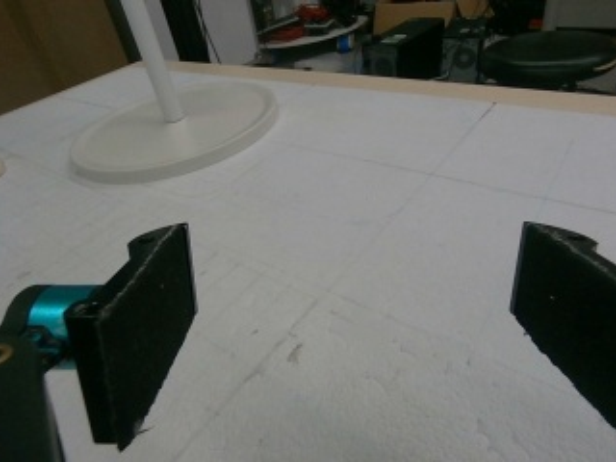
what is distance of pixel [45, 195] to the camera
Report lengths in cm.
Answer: Close to 36.3 centimeters.
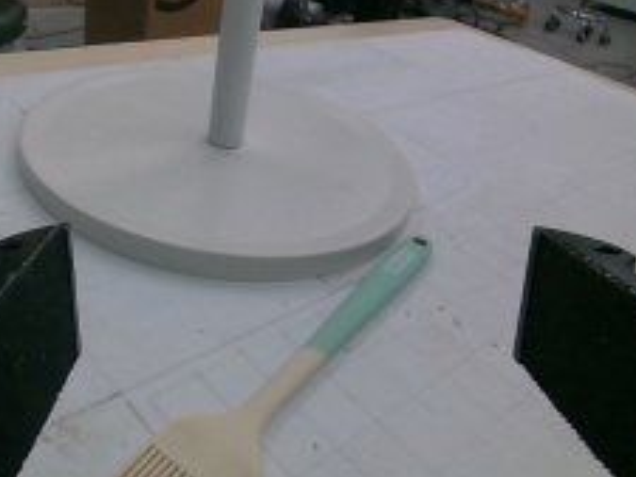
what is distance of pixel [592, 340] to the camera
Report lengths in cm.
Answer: Close to 8.9 centimeters.
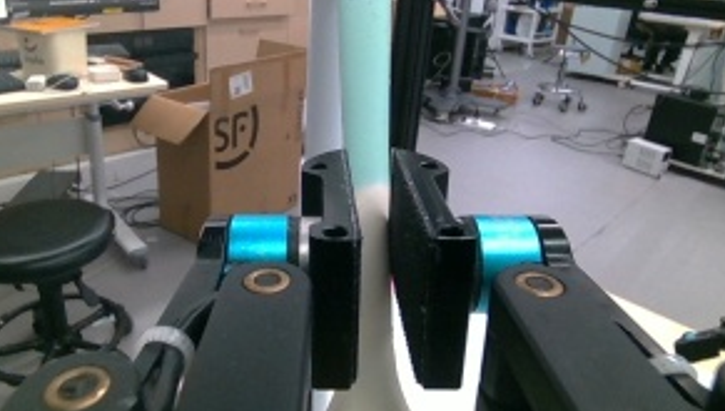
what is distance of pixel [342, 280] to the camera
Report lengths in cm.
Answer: Close to 8.0 centimeters.
